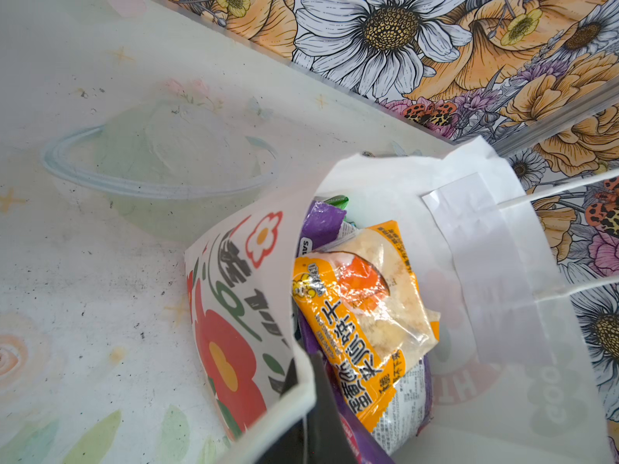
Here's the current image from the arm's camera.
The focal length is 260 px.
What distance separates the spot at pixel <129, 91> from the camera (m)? 0.332 m.
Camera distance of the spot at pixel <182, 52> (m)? 0.390 m.
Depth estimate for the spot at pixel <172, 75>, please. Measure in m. 0.369 m.
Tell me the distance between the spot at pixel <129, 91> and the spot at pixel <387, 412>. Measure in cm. 42.7 cm.
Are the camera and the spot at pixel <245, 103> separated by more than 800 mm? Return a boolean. False
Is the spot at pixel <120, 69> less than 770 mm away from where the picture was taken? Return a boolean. True
